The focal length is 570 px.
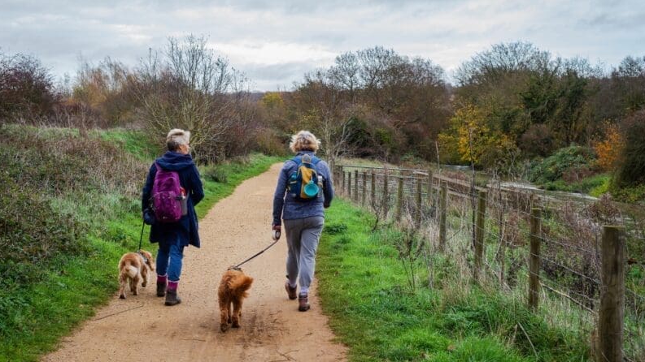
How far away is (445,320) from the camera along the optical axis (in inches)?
225

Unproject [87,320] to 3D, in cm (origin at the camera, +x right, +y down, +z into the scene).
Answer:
(-248, 147, 607)

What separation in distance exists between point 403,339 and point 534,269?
150 centimetres

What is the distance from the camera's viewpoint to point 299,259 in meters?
6.66

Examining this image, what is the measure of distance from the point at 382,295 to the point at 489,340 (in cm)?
190

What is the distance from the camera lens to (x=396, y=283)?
7.18 metres

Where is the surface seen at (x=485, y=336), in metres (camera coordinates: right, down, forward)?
(1.50, 1.43, 5.29)

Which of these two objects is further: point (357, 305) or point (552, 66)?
point (552, 66)

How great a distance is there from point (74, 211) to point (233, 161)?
68.2ft

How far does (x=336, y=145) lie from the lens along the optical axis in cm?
2728

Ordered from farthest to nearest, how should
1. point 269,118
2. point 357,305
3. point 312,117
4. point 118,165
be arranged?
1. point 269,118
2. point 312,117
3. point 118,165
4. point 357,305

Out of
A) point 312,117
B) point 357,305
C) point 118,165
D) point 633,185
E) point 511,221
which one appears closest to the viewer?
point 357,305

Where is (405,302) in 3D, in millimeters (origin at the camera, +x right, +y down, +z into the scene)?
(917, 1345, 6356)

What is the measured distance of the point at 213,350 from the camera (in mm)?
5242

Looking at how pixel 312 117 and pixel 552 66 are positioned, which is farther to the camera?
pixel 552 66

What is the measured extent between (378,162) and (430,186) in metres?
28.2

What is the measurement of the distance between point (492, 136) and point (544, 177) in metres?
8.28

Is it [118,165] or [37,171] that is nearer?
[37,171]

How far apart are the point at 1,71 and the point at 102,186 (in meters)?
5.24

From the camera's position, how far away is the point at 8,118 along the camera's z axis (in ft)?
50.5

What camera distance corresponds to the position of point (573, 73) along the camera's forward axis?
39.2 meters

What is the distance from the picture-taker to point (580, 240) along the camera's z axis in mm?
7284

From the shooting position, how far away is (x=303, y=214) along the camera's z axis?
6.40 meters
